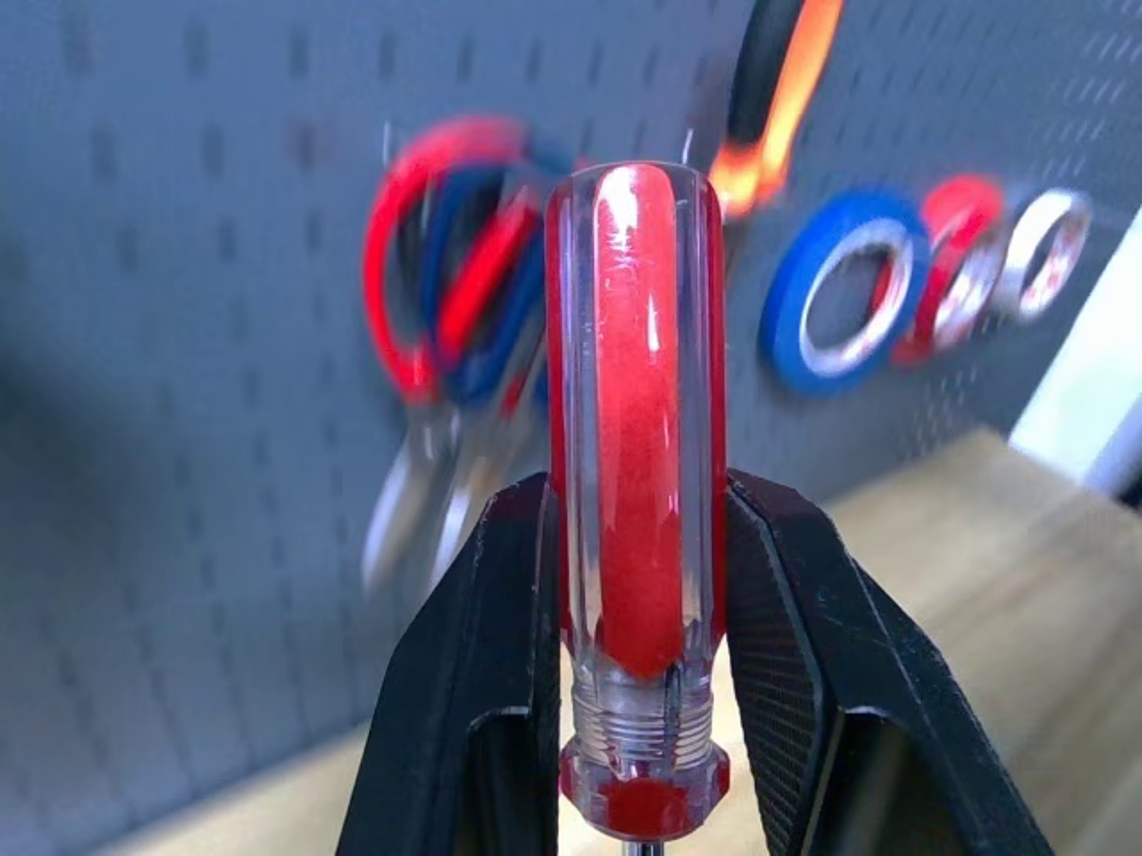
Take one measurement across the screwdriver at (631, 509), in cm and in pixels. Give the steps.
Real size ≈ 2.1 cm
Edges: (563, 511), (723, 507)
Apparent size = sqrt((723 - 563)^2 + (511 - 507)^2) = 160 px
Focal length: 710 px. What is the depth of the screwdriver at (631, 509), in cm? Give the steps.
Depth = focal length * real size / apparent size = 710 * 2.1 / 160 = 9.3 cm
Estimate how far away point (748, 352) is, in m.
0.354
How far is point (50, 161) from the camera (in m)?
0.167
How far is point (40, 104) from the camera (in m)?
0.161
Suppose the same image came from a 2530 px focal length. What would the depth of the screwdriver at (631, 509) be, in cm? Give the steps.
Depth = focal length * real size / apparent size = 2530 * 2.1 / 160 = 33.2 cm
